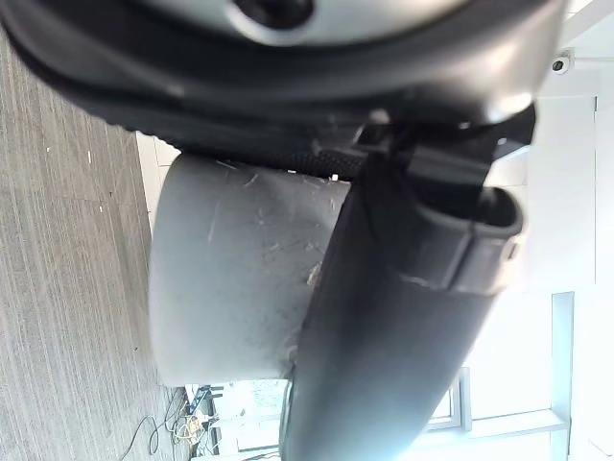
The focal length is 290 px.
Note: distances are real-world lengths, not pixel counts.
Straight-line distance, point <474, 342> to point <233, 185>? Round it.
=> About 3 inches
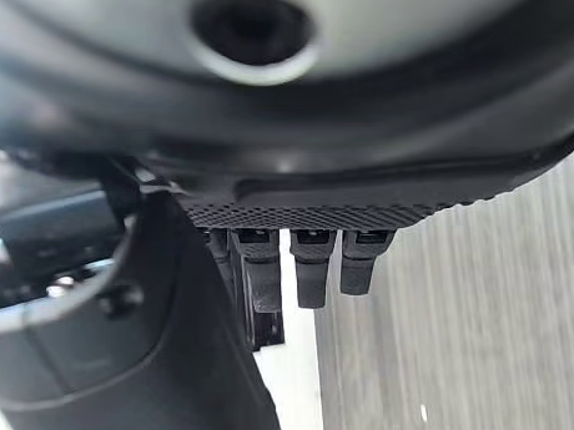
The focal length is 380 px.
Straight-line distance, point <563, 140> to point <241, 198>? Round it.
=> About 2 inches
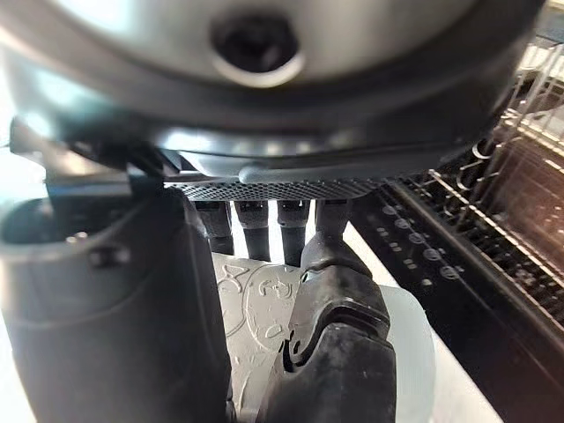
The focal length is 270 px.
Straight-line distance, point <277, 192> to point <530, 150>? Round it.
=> About 17 inches
